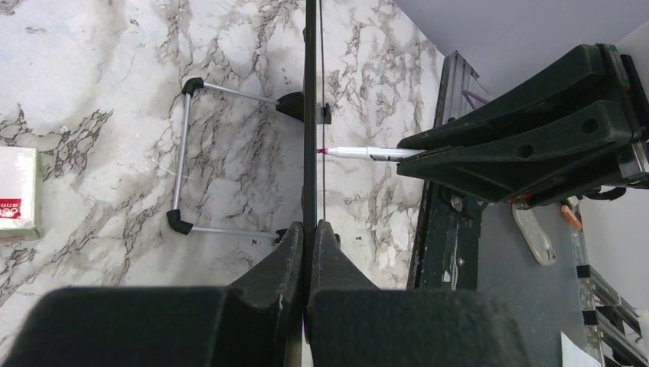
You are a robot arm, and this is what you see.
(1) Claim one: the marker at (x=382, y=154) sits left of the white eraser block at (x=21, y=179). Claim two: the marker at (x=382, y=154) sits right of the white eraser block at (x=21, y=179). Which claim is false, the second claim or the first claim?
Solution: The first claim.
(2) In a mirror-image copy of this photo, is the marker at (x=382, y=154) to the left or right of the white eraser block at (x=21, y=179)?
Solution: Left.
